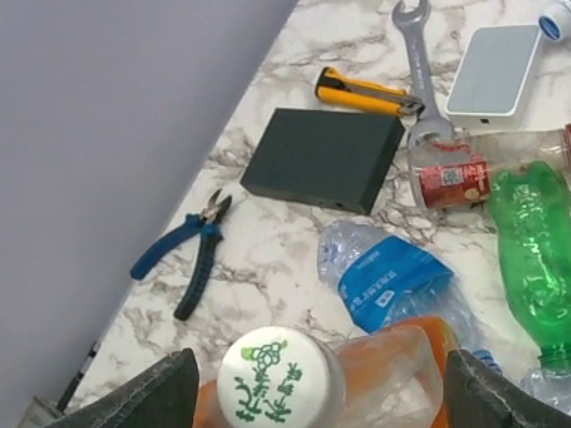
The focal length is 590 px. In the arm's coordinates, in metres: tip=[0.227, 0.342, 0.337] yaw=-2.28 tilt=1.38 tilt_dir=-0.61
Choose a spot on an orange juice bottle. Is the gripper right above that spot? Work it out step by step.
Orange juice bottle: pixel (311, 427)
Where the gripper would land: (317, 365)
Error right in the picture ≈ 0.002 m
Error up in the picture ≈ -0.017 m
Picture right, in the arm's axes = (cos(yaw), sin(yaw)) = (cos(-2.28), sin(-2.28)) = (-0.651, -0.759)
Picture up, in the arm's axes = (-sin(yaw), cos(yaw)) = (0.759, -0.651)
Move = error right × picture right + error up × picture up = 0.002 × (-0.651, -0.759) + (-0.017) × (0.759, -0.651) = (-0.014, 0.010) m
New position = tip + move = (0.227, 0.342) + (-0.014, 0.010) = (0.213, 0.352) m
Length of the move = √((-0.014)² + 0.010²) = 0.017 m
Lined up (within 0.02 m)? 0.017 < 0.02, so yes
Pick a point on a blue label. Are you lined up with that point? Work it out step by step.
Blue label: pixel (393, 269)
Where the gripper would land: (317, 365)
Error right in the picture ≈ -0.085 m (as if seen from straight overhead; perspective puts the point's pixel right of the landing spot)
Error up in the picture ≈ 0.192 m
Picture right, in the arm's axes = (cos(yaw), sin(yaw)) = (cos(-2.28), sin(-2.28)) = (-0.651, -0.759)
Picture up, in the arm's axes = (-sin(yaw), cos(yaw)) = (0.759, -0.651)
Move = error right × picture right + error up × picture up = -0.085 × (-0.651, -0.759) + 0.192 × (0.759, -0.651) = (0.201, -0.060) m
New position = tip + move = (0.227, 0.342) + (0.201, -0.060) = (0.428, 0.282) m
Length of the move = √(0.201² + (-0.060)²) = 0.210 m
Lined up (within 0.02 m)? 0.210 ≥ 0.02, so no
